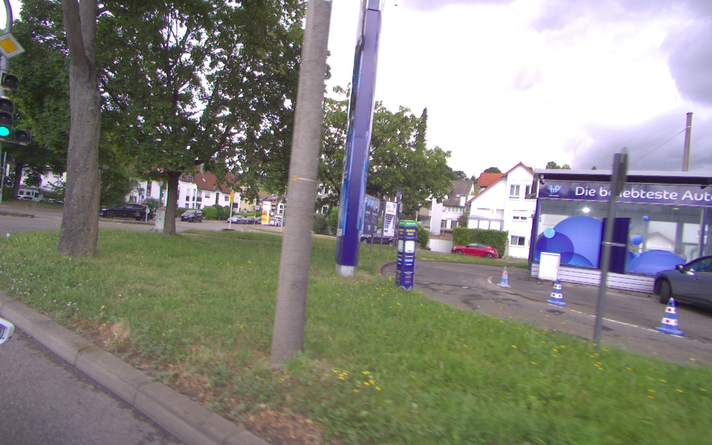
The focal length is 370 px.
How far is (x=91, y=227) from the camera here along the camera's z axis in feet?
23.4

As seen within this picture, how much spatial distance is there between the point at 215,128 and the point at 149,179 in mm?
4743

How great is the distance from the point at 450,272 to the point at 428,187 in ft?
29.6

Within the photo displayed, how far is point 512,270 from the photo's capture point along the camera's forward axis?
57.6ft

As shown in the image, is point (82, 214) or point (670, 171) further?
point (670, 171)

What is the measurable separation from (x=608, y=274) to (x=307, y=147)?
12.9 feet

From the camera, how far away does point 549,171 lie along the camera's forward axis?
1336 cm

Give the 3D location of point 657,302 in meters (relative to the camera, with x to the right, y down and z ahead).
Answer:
(9.50, 2.12, 11.59)

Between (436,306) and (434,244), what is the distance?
38398 mm

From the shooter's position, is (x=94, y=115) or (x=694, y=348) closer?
(x=694, y=348)

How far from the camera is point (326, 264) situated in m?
11.2

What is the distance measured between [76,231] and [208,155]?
232 inches

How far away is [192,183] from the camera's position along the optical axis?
72656 millimetres

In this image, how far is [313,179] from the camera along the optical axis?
134 inches

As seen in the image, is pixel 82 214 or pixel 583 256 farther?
pixel 583 256

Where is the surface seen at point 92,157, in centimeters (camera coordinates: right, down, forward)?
(-518, -142, 717)

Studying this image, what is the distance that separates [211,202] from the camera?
76240mm

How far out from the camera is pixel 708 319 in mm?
9120

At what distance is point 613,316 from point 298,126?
28.2 feet

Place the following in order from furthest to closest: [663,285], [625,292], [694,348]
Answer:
[625,292], [663,285], [694,348]

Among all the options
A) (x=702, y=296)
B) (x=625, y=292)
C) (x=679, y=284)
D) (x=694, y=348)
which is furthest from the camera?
(x=625, y=292)

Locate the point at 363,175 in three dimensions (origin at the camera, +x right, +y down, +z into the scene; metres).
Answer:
(0.15, -1.33, 8.83)

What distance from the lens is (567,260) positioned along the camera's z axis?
13.7 meters
